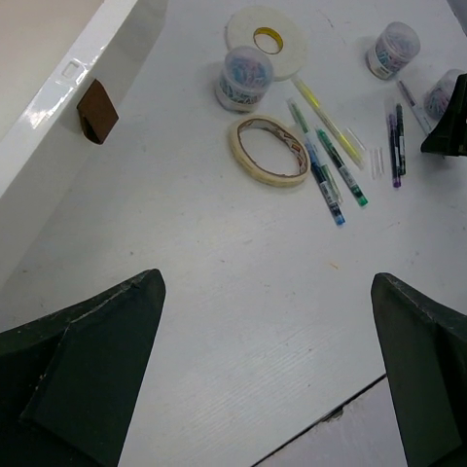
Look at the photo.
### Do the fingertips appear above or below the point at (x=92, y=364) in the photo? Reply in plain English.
In the photo, the fingertips are above the point at (x=92, y=364).

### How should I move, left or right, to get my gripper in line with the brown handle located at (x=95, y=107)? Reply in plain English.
Hmm, left.

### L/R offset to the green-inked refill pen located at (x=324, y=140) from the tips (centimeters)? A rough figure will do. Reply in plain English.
That's 6 cm right.

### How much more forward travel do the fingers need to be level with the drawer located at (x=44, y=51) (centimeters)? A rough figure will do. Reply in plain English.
Something like 17 cm.

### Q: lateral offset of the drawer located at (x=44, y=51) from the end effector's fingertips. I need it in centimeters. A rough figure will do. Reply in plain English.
15 cm left or so.

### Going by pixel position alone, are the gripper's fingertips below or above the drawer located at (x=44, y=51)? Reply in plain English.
The gripper's fingertips appear below the drawer located at (x=44, y=51) in the picture.

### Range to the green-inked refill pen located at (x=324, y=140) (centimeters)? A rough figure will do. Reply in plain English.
Around 50 cm.

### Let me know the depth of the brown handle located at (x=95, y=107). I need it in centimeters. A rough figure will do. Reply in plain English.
About 21 cm.

